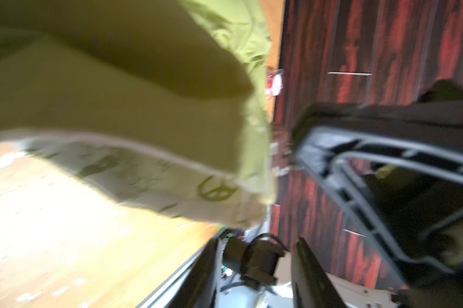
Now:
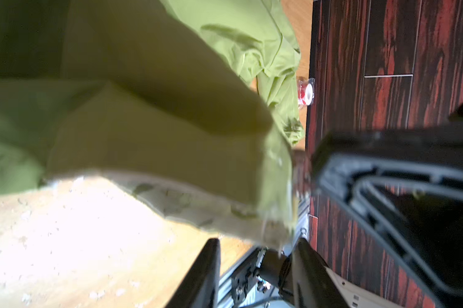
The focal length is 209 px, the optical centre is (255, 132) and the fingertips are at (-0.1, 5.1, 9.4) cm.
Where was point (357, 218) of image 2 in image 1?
[332, 194]
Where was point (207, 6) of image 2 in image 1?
out of view
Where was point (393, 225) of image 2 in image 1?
[366, 200]
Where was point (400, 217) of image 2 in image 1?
[368, 194]
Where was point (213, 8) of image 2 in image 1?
out of view
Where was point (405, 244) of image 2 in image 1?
[373, 219]
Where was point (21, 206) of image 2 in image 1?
out of view
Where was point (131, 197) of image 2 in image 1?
[75, 181]
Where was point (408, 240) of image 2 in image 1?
[378, 215]
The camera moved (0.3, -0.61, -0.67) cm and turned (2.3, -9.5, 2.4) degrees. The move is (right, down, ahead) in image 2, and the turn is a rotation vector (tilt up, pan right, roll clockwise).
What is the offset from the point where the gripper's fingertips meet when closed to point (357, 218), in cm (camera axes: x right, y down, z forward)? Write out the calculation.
In image 1: (332, 194)
Lens distortion: small
Corrected for the turn = (332, 194) rotated by (-2.3, 9.5, -2.4) degrees = (379, 204)
Parallax in x = 379 − 357 = 22 px
Pixels from centre = 379 − 255 = 124 px
Depth = (focal length × move right − pixels from centre × move ahead) / parallax = (209 × 0.3 − 124 × (-0.67)) / 22 = (62.7 − (-83.08)) / 22 = 145.78 / 22 = 6.6 cm
Right of the camera ≈ 3.2 cm
Down from the camera ≈ 2.5 cm
Offset = (right, down, depth) − fingertips = (3.2, 2.5, 6.6) − (-0.1, 5.1, 9.4) = (3.3, -2.6, -2.8) cm
Is that point where the fingertips would close? no
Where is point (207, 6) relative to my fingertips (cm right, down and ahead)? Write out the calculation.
In image 1: out of view, so can't triangulate
Depth by eye ≈ 26.0 cm
Right of the camera ≈ -6.0 cm
Down from the camera ≈ -14.9 cm
Offset = (right, down, depth) − fingertips = (-6.0, -14.9, 26.0) − (-0.1, 5.1, 9.4) = (-5.9, -20.0, 16.6) cm
Is that point where the fingertips would close? no
